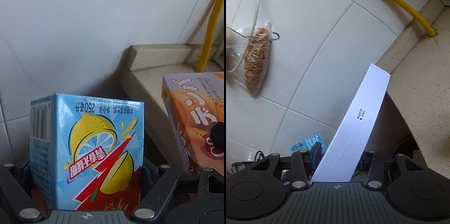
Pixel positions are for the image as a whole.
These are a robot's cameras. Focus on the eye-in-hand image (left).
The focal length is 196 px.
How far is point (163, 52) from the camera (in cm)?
31.2
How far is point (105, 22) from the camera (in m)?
0.230
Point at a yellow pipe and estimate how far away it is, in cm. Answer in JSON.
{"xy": [215, 6], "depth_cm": 27.8}
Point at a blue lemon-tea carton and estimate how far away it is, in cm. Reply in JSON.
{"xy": [85, 151], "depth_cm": 9.1}
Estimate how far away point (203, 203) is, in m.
0.059
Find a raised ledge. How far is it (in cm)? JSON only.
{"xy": [158, 54], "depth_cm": 30.8}
